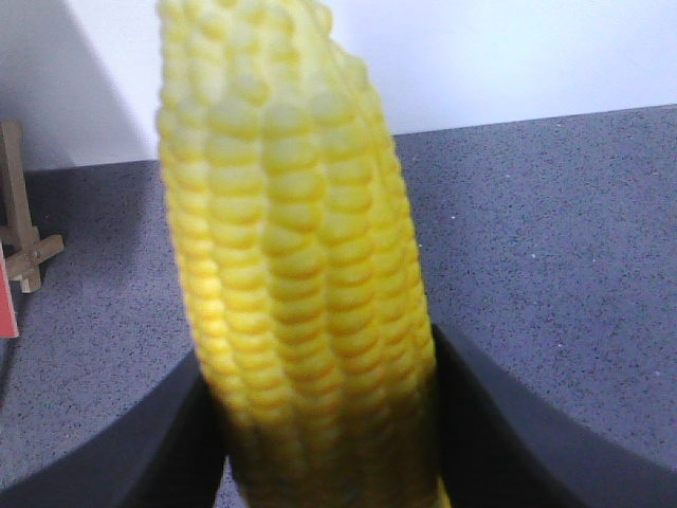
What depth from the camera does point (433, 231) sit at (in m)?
0.486

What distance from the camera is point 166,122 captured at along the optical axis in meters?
0.082

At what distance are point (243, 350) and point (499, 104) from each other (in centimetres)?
48.6

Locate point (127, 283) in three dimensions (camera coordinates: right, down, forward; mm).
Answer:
(-196, 51, 519)

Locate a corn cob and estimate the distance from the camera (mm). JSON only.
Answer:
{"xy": [300, 265], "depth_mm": 81}

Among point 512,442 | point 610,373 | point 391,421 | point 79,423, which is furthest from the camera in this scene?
point 79,423

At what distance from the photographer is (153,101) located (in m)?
0.531

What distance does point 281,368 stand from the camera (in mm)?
87

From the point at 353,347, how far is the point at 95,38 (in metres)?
0.474

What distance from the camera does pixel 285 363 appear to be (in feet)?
0.284

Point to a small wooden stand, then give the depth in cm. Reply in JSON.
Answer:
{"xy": [24, 229], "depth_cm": 51.7}

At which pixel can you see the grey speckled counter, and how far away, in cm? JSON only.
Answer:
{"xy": [549, 265], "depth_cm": 44.9}

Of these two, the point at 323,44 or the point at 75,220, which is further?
the point at 75,220

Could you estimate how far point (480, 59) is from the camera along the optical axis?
1.531 feet

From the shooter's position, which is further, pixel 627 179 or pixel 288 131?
pixel 627 179

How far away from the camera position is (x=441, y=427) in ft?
0.341

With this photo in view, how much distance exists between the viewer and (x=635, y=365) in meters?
0.396

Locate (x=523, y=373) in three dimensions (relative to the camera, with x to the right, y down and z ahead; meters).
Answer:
(0.154, 0.110, 0.408)

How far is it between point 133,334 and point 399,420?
44.4cm
